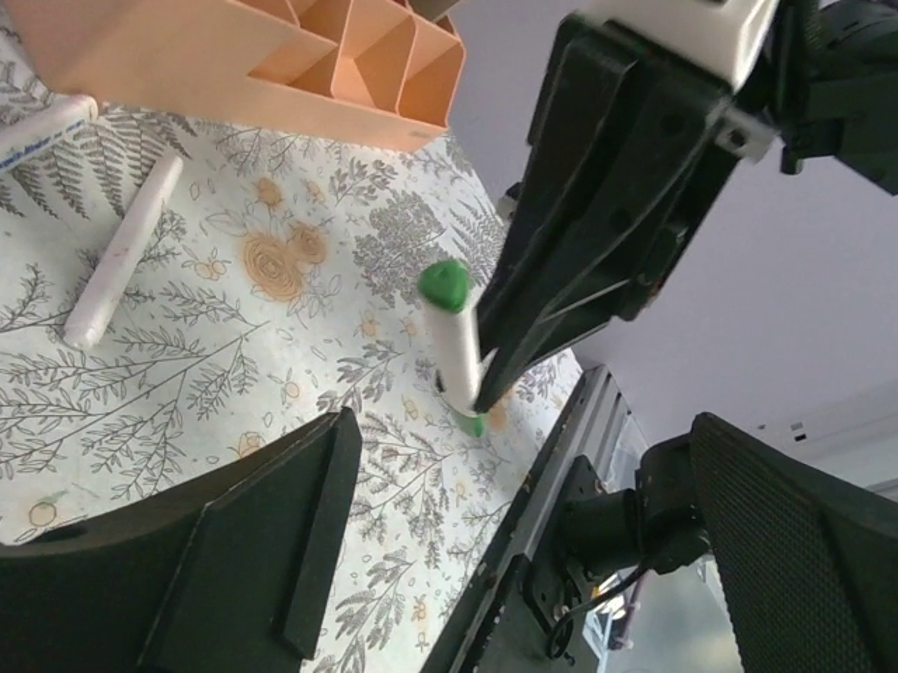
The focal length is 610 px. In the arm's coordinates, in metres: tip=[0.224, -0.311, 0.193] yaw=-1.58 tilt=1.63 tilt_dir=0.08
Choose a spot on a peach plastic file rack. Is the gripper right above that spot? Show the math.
Peach plastic file rack: at (330, 69)
Spot straight below the gripper: (112, 593)
Error right in the image: about -0.048 m, ignoring height (the point only appears right of the landing spot because of the viewpoint)
Error up in the image: about 0.324 m
Image right, in the arm's axes = (cos(yaw), sin(yaw)) = (cos(-1.58), sin(-1.58)) = (-0.009, -1.000)
Image up, in the arm's axes = (-sin(yaw), cos(yaw)) = (1.000, -0.009)
Move = error right * image right + error up * image up = -0.048 * (-0.009, -1.000) + 0.324 * (1.000, -0.009) = (0.324, 0.045) m
New position = tip + move = (0.224, -0.311) + (0.324, 0.045) = (0.548, -0.266) m
Distance to move = sqrt(0.324^2 + 0.045^2) = 0.327 m
Lined up (within 0.02 m)? 0.327 >= 0.02, so no
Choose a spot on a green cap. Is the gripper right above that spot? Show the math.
Green cap: at (445, 276)
Spot straight below the gripper: (112, 593)
Error right in the image: about -0.035 m, ignoring height (the point only appears right of the landing spot because of the viewpoint)
Error up in the image: about 0.018 m
Image right, in the arm's axes = (cos(yaw), sin(yaw)) = (cos(-1.58), sin(-1.58)) = (-0.009, -1.000)
Image up, in the arm's axes = (-sin(yaw), cos(yaw)) = (1.000, -0.009)
Move = error right * image right + error up * image up = -0.035 * (-0.009, -1.000) + 0.018 * (1.000, -0.009) = (0.018, 0.035) m
New position = tip + move = (0.224, -0.311) + (0.018, 0.035) = (0.242, -0.276) m
Distance to move = sqrt(0.018^2 + 0.035^2) = 0.039 m
Lined up (within 0.02 m)? 0.039 >= 0.02, so no
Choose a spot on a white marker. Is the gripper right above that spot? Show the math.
White marker: at (103, 293)
Spot straight below the gripper: (112, 593)
Error right in the image: about -0.064 m
Error up in the image: about 0.101 m
Image right, in the arm's axes = (cos(yaw), sin(yaw)) = (cos(-1.58), sin(-1.58)) = (-0.009, -1.000)
Image up, in the arm's axes = (-sin(yaw), cos(yaw)) = (1.000, -0.009)
Move = error right * image right + error up * image up = -0.064 * (-0.009, -1.000) + 0.101 * (1.000, -0.009) = (0.102, 0.063) m
New position = tip + move = (0.224, -0.311) + (0.102, 0.063) = (0.326, -0.248) m
Distance to move = sqrt(0.102^2 + 0.063^2) = 0.120 m
Lined up (within 0.02 m)? 0.120 >= 0.02, so no
